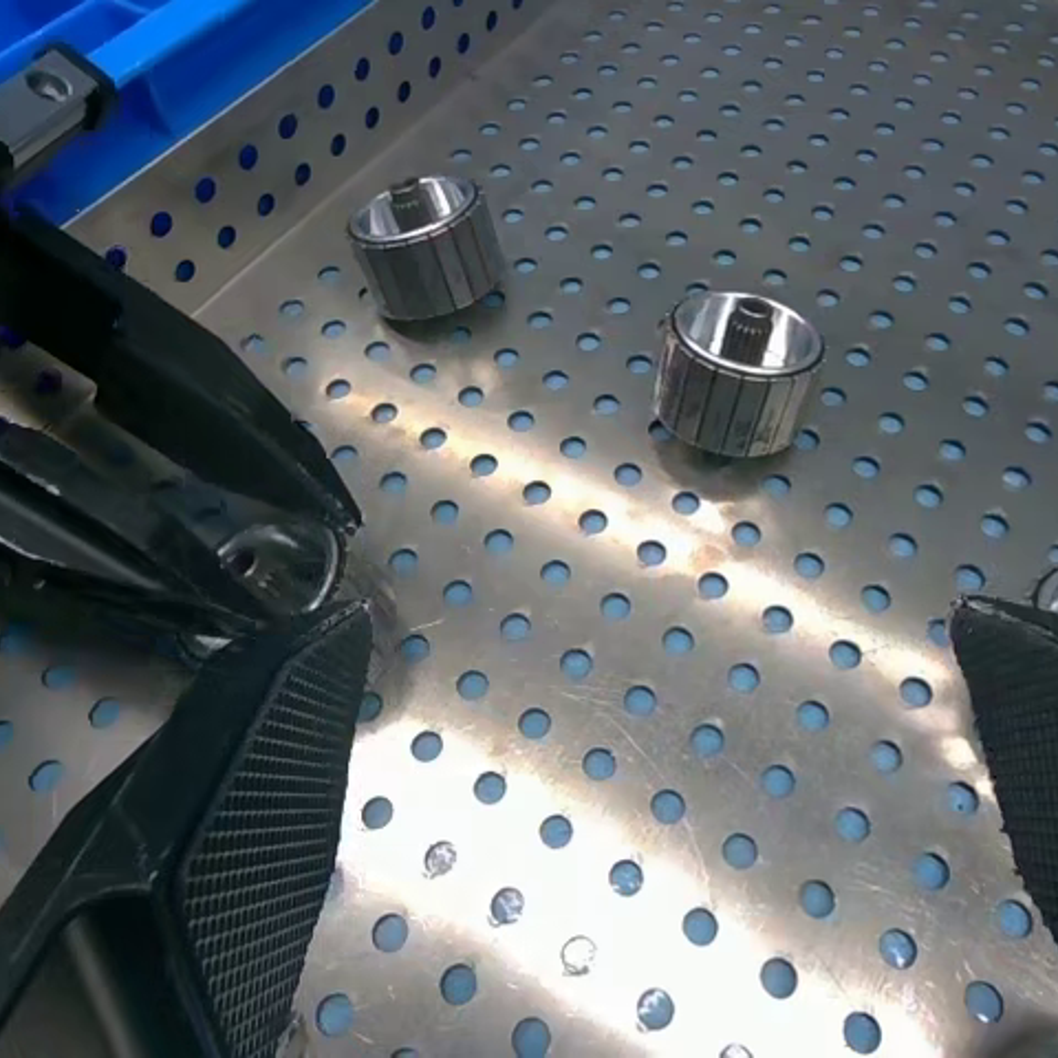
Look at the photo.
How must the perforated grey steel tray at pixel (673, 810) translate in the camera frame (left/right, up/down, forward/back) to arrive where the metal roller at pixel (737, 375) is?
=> Right by 1.6 centimetres, then up by 8.7 centimetres, then forward by 1.9 centimetres.
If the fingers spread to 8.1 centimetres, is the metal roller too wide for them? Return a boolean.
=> False
